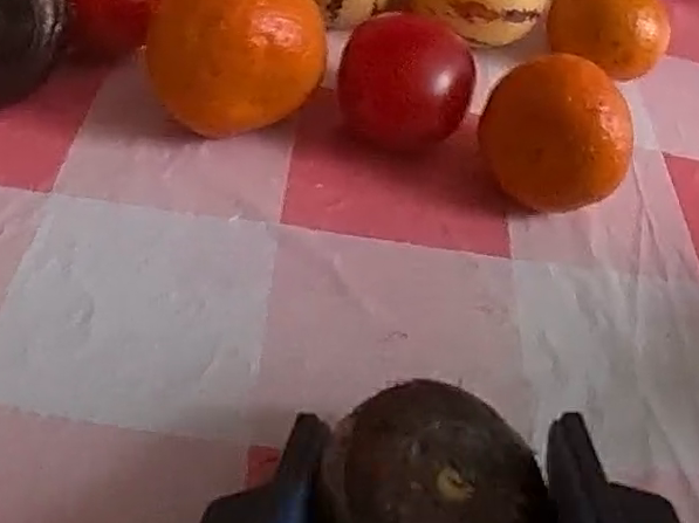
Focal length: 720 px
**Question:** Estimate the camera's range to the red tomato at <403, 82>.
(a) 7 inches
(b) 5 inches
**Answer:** a

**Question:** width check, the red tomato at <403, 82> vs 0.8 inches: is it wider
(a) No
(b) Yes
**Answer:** b

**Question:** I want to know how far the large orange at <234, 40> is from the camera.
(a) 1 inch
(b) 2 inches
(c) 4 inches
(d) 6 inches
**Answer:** d

